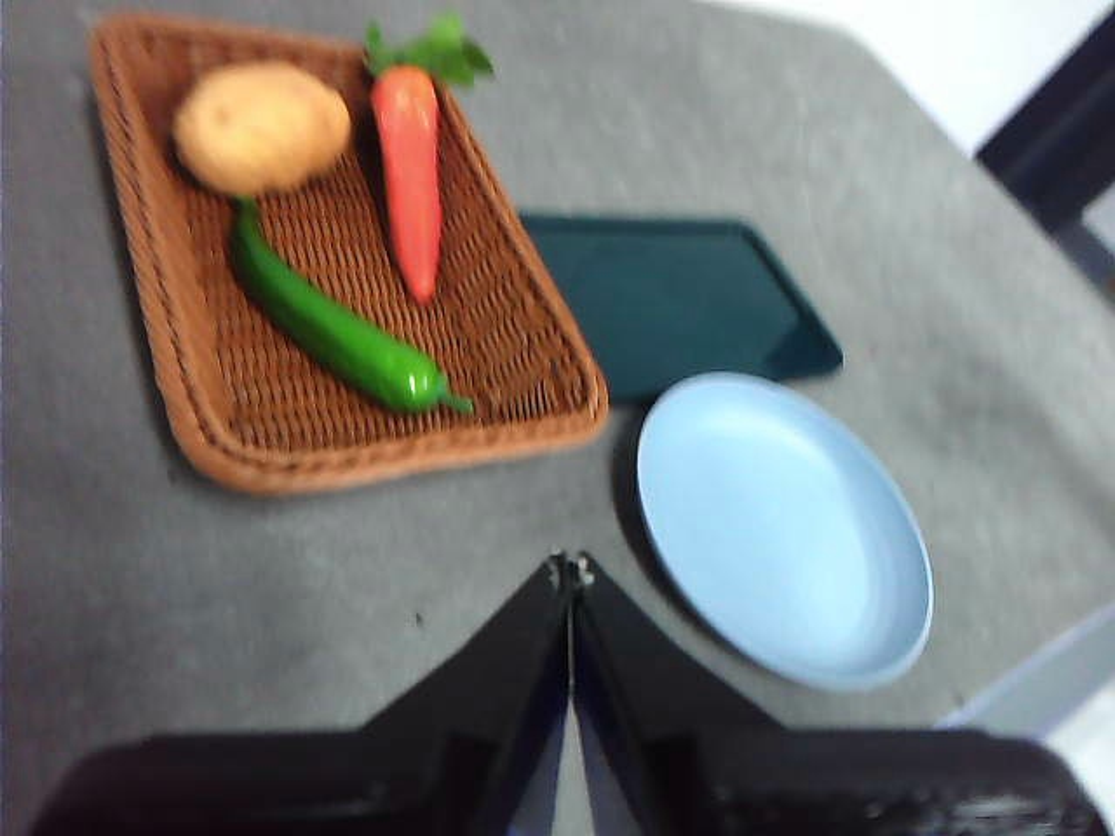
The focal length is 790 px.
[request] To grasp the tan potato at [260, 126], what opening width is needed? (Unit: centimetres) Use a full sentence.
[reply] The span of the tan potato at [260, 126] from edge to edge is 9.0 centimetres.
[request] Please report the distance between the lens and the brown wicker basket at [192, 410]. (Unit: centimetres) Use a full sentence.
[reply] The depth of the brown wicker basket at [192, 410] is 28.6 centimetres.
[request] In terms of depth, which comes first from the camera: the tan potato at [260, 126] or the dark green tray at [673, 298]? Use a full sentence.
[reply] Comparing the tan potato at [260, 126] and the dark green tray at [673, 298], the smaller distance from the camera belongs to the tan potato.
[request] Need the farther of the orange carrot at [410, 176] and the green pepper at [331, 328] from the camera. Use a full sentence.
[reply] Depth comparison of the orange carrot at [410, 176] and the green pepper at [331, 328]: the farther is the orange carrot.
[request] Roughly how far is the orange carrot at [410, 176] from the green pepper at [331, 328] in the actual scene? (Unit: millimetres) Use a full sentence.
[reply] A string stretched from the orange carrot at [410, 176] to the green pepper at [331, 328] would measure 125 millimetres.
